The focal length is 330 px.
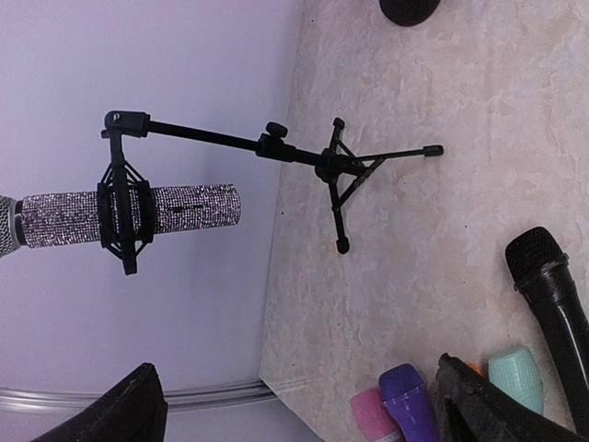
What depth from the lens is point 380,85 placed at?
0.400 m

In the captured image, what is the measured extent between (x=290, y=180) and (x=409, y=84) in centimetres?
28.1

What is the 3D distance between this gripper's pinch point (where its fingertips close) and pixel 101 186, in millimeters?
210

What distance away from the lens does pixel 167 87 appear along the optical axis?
0.486 metres

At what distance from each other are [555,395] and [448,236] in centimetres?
18.8

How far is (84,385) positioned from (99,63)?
0.551 meters

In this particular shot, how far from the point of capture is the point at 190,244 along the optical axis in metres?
0.535

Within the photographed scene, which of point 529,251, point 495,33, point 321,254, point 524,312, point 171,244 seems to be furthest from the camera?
point 171,244

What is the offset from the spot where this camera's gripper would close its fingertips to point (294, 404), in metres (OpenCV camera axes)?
(-0.004, 0.267, 0.410)

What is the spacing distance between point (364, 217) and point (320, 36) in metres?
0.359

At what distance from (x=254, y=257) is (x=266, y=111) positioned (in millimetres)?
273

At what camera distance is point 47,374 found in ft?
1.334

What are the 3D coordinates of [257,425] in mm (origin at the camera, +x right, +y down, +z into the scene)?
(-71, 375, 515)

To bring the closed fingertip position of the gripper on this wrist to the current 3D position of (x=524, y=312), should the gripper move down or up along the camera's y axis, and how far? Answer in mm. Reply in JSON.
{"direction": "down", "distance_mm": 28}

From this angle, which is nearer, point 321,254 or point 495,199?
point 495,199

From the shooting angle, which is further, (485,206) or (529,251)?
(485,206)

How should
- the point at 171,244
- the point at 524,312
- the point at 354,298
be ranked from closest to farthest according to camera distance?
the point at 524,312, the point at 354,298, the point at 171,244

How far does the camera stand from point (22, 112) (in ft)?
1.192

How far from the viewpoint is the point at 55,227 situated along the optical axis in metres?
0.195

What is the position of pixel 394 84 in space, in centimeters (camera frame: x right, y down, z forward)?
(12.6, -17.5, 37.8)

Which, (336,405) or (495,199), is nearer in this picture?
(495,199)

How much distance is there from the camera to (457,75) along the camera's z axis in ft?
0.975

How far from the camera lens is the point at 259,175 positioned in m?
0.591

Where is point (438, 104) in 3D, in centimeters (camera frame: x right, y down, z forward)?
(15.8, -12.9, 32.1)

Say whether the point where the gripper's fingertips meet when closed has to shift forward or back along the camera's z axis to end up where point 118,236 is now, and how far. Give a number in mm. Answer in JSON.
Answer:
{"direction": "forward", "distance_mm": 124}

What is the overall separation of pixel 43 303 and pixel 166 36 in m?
0.493

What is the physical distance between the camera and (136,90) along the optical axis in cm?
46.0
